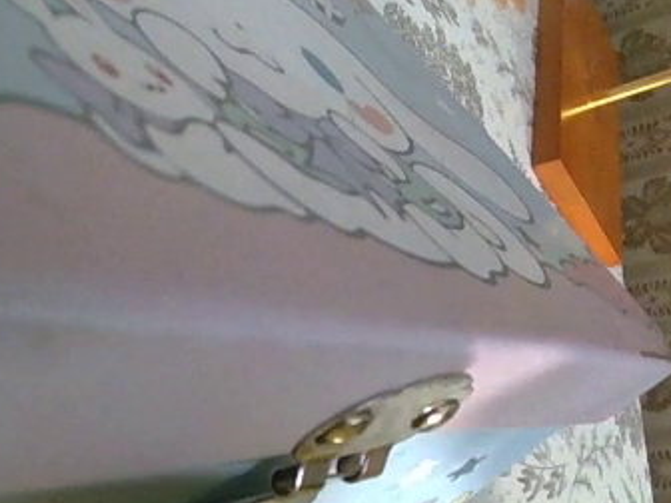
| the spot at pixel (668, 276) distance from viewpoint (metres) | 0.67 |
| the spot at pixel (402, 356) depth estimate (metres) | 0.07 |
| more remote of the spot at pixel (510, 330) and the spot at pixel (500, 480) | spot at pixel (500, 480) |
